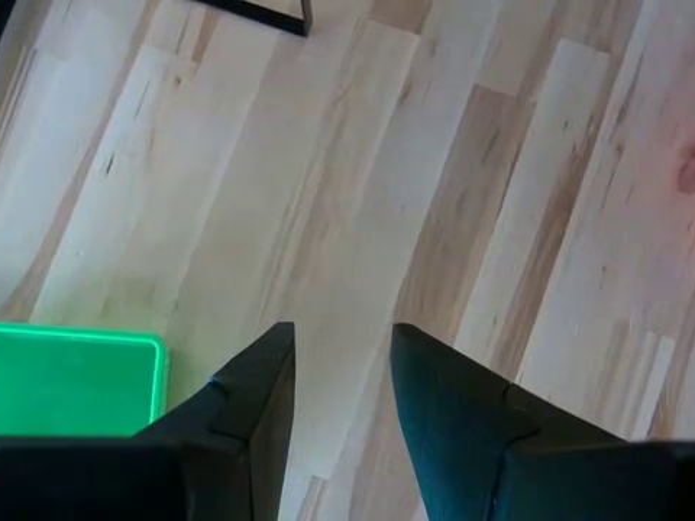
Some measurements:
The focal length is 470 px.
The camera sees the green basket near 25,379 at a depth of 29.0cm.
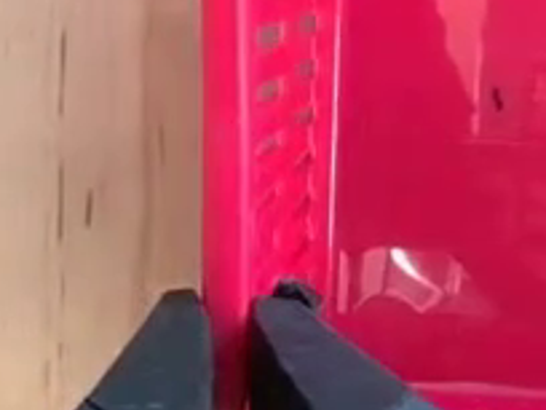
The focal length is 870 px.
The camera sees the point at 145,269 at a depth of 16.8cm.
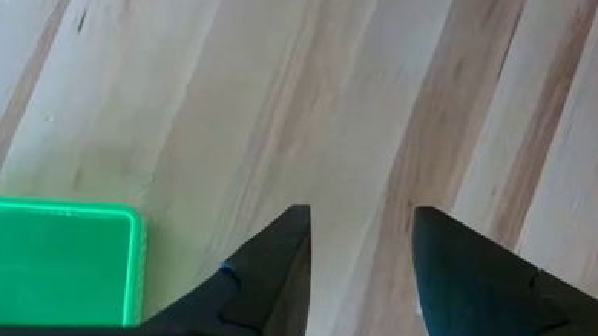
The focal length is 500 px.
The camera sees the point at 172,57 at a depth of 30.8cm.
